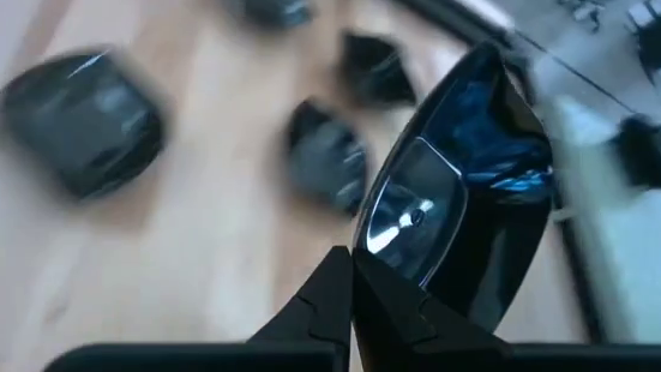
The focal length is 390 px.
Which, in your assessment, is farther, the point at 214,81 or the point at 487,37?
the point at 487,37

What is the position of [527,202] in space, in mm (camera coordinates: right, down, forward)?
(64, 5, 128)

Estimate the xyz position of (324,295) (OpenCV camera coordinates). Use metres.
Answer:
(-0.001, 0.021, 0.074)

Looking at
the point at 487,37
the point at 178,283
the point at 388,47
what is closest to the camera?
the point at 178,283

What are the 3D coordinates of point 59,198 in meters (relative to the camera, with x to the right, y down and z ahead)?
(-0.159, 0.007, 0.219)

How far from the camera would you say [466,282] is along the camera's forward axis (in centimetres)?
12.4

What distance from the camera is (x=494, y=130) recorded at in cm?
12.4

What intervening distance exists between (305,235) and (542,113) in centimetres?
22.7

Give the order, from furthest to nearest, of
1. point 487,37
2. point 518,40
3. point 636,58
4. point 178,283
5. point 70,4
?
point 636,58, point 518,40, point 487,37, point 70,4, point 178,283

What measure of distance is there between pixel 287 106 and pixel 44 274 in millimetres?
224

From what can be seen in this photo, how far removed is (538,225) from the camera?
0.130 metres

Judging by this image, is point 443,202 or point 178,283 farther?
point 178,283

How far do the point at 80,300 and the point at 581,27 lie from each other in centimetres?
441.2

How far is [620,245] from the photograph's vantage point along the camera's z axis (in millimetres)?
276

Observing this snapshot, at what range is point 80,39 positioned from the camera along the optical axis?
27.0 centimetres

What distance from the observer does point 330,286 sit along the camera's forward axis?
0.258 feet

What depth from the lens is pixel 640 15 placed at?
13.054 ft

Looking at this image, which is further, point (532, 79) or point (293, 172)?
point (532, 79)

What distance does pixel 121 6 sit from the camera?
300mm

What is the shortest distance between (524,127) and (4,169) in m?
0.260

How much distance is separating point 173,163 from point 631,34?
17.111 ft

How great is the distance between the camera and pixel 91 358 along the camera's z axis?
3.4cm

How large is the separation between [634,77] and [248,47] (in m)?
4.585
